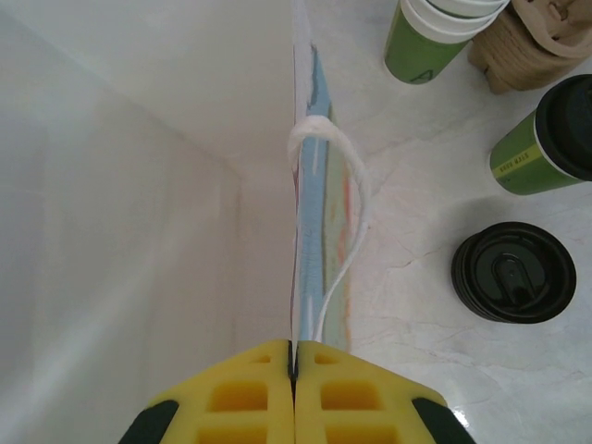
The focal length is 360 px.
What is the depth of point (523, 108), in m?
0.41
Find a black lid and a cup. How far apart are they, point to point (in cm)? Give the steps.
Black lid: at (512, 270), depth: about 33.2 cm
Cup: at (546, 154), depth: about 29.1 cm
Gap in the image plane: about 9.9 cm
Depth gap = 33.2 - 29.1 = 4.1 cm
Straight-line distance = sqrt(gap in the image plane^2 + depth gap^2) = sqrt(9.9^2 + 4.1^2) = 10.7 cm
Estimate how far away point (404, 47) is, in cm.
34.8
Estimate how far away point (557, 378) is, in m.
0.36
